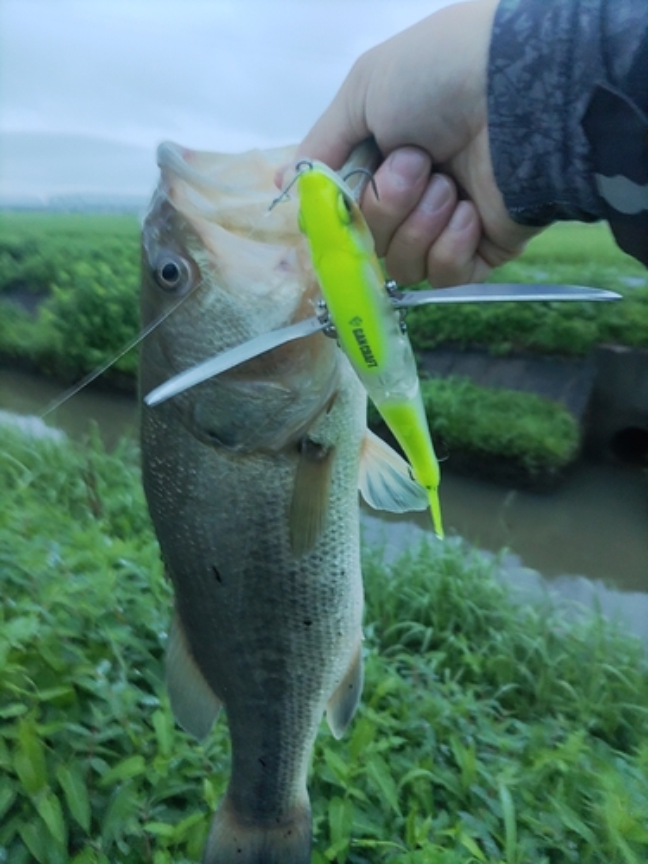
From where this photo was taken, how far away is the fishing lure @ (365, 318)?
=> 0.465 metres.
